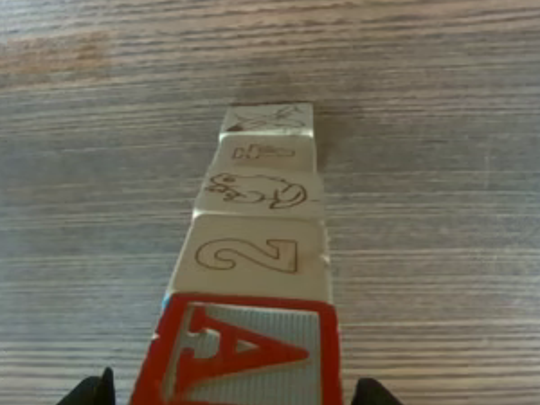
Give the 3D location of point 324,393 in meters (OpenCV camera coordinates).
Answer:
(0.008, 0.027, 0.083)

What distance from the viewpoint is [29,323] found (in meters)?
0.265

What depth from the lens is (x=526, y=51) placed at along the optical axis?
0.200 meters

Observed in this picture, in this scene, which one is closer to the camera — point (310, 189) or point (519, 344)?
point (310, 189)

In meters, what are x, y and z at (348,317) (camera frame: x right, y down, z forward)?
(0.033, 0.049, 0.253)

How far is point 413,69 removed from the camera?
0.205 meters

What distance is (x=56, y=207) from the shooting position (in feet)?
0.778

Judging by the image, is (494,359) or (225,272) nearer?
(225,272)

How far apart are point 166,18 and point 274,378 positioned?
5.95 inches

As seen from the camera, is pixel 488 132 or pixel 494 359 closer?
pixel 488 132

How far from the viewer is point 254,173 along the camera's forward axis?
15.4cm

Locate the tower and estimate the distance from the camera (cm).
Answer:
[260,251], 11.7 cm

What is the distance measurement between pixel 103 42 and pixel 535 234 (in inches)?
7.00

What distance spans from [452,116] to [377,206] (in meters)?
0.044

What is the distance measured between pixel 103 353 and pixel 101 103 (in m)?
0.122

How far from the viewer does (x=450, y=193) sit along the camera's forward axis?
22.5 centimetres

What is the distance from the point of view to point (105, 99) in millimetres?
215

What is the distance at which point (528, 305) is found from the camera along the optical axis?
244mm
